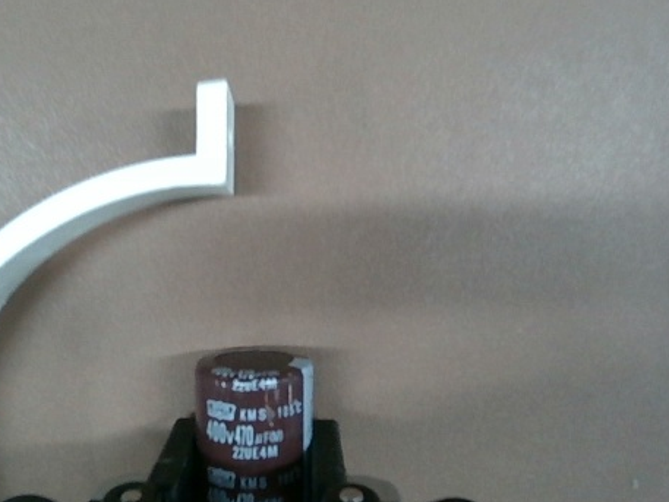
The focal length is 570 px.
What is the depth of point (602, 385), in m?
0.17
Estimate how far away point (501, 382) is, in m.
0.17
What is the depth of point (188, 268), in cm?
16.0
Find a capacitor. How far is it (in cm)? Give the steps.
Pixel: (253, 394)
Opposite edges: (202, 455), (305, 455)
Span in pixels = 305 - 202 = 103 px
Actual span ≈ 2.5 cm
Distance from the camera = focal length · actual span / span in pixels = 570 · 2.5 / 103 = 13.8 cm
